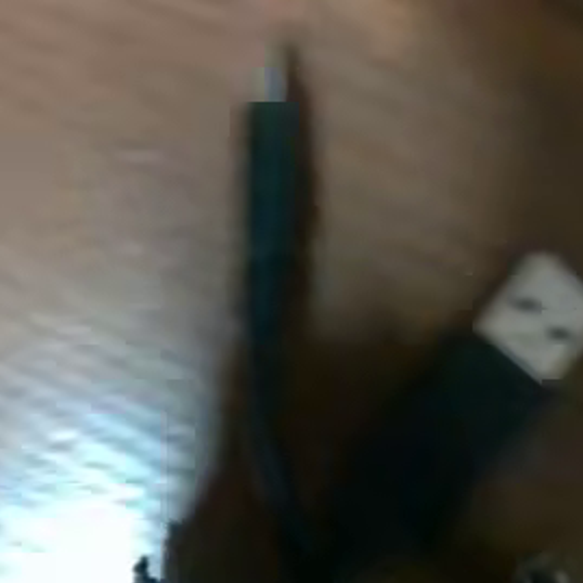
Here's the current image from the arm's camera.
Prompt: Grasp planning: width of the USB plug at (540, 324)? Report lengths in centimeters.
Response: Approximately 1.5 cm

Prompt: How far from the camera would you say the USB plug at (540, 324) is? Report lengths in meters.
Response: Approximately 0.095 m

